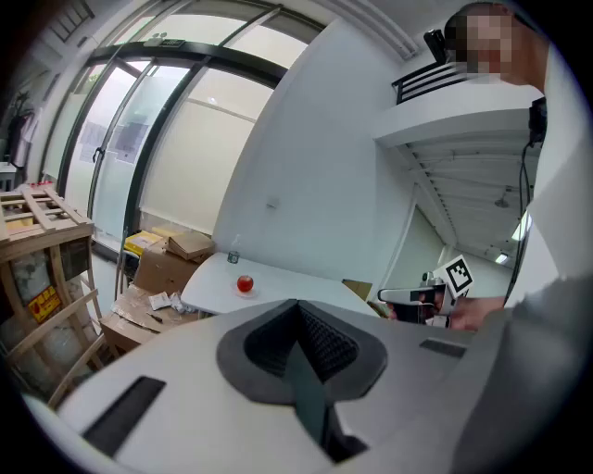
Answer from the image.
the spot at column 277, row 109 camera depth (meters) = 0.9
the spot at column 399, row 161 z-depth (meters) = 1.5
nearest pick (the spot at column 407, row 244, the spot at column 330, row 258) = spot at column 330, row 258
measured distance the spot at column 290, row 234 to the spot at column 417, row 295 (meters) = 1.0
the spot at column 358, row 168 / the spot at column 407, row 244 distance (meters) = 1.8
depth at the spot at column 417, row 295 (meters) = 0.2
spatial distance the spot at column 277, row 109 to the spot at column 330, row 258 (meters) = 1.4
